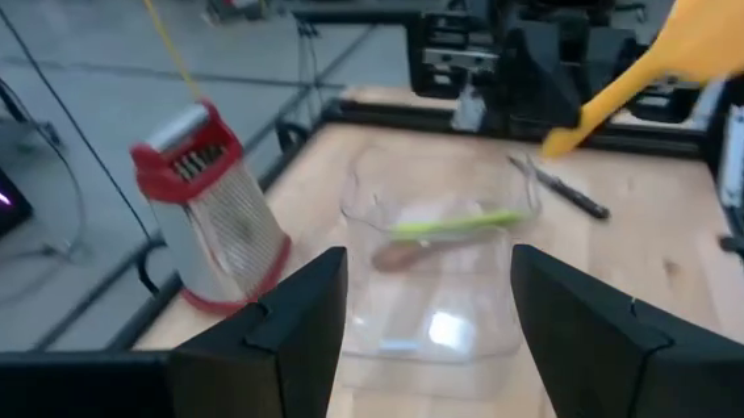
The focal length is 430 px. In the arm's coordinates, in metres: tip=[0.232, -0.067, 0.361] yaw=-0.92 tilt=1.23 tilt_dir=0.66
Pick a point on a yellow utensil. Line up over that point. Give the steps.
Yellow utensil: at (709, 47)
Going straight down, the gripper lands: below the image
Gap right in the image: about 0.110 m
Gap up in the image: about 0.080 m
Image right, in the arm's axes = (cos(yaw), sin(yaw)) = (cos(-0.92), sin(-0.92)) = (0.606, -0.796)
Image up, in the arm's axes = (-sin(yaw), cos(yaw)) = (0.796, 0.606)
Move = gap right * image right + gap up * image up = 0.110 * (0.606, -0.796) + 0.080 * (0.796, 0.606) = (0.130, -0.039) m
Goal = tip + move = (0.232, -0.067) + (0.130, -0.039) = (0.362, -0.106) m
Length of the move = sqrt(0.130^2 + (-0.039)^2) = 0.136 m
Lined up before the move (within 0.02 m)? 0.136 >= 0.02, so no
